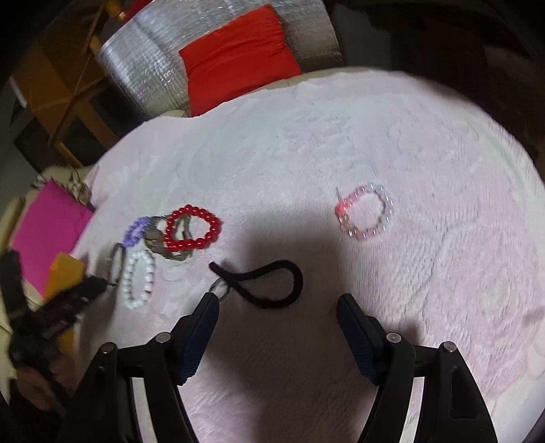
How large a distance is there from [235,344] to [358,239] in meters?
0.11

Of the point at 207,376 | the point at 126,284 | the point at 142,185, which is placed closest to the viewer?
the point at 207,376

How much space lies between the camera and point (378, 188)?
0.15 m

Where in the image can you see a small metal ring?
[220,293]

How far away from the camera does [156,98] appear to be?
725 mm

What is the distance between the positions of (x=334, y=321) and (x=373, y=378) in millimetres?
54

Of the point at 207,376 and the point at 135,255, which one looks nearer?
the point at 207,376

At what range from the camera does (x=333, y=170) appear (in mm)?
174

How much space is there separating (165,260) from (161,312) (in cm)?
5.4

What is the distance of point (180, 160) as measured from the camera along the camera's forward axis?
316 millimetres

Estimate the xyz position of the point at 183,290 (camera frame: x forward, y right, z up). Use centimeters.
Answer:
(16.3, -7.9, -4.3)

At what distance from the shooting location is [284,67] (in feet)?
1.59

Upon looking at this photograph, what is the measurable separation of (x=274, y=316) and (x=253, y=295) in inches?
0.86

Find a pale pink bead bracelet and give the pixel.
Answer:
(368, 213)

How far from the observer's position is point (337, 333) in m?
0.11

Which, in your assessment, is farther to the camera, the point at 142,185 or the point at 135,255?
the point at 142,185

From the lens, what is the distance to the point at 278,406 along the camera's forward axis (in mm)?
96

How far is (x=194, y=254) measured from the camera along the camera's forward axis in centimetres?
17.9

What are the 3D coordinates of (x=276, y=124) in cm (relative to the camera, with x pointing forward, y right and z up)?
(25.0, 0.1, 15.4)
